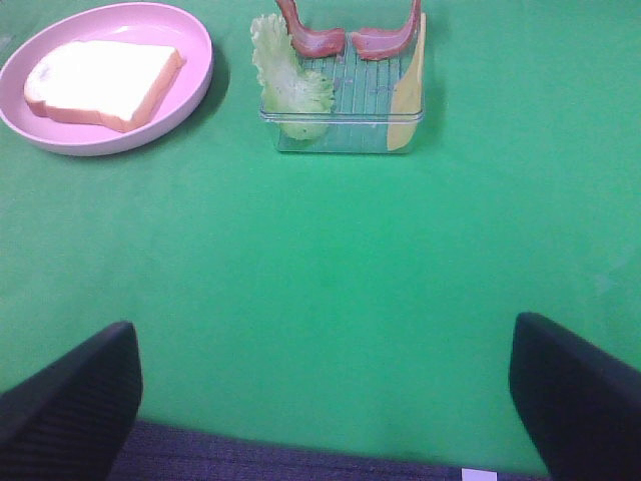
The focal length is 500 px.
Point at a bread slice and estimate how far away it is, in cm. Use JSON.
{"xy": [98, 82], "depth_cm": 46.4}
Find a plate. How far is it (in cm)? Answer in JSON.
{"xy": [154, 24], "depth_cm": 53.6}
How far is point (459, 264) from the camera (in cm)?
35.8
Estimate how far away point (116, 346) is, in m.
0.105
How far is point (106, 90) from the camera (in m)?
0.458
